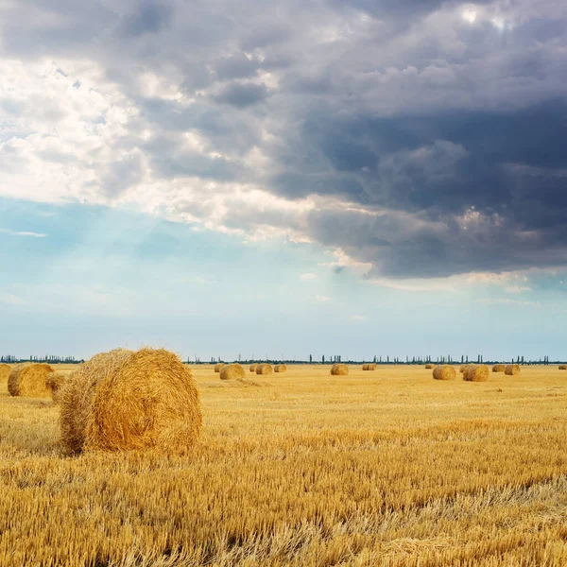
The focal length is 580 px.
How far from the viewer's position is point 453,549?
528cm

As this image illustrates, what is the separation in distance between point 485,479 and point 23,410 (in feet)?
48.3

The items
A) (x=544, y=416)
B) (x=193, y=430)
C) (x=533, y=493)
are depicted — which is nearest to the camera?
(x=533, y=493)

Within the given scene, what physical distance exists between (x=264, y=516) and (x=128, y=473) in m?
2.96

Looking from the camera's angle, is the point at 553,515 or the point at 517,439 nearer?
the point at 553,515

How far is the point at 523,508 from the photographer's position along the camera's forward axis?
7.05 meters

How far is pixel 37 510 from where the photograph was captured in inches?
242

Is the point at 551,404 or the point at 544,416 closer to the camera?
the point at 544,416

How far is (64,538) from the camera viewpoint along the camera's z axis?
5180 mm

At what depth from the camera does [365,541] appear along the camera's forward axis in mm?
5566

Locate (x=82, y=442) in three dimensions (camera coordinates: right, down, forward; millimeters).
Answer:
(-3730, 2957, 10742)

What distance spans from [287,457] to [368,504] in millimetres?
3058

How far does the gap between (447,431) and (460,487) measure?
6008 mm

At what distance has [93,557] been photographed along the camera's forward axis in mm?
4902

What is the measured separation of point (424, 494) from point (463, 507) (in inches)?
23.3

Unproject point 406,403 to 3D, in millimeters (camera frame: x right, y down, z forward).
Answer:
(4854, 4742, 22766)

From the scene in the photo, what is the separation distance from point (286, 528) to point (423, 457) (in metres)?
4.84

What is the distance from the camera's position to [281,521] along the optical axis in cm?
602

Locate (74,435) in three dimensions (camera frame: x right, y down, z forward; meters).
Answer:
(-3.94, 2.86, 10.89)

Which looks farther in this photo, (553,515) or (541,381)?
(541,381)

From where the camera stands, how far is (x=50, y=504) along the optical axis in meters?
6.52

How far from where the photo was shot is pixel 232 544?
5.52 meters

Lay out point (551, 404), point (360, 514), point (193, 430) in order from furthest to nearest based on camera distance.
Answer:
1. point (551, 404)
2. point (193, 430)
3. point (360, 514)
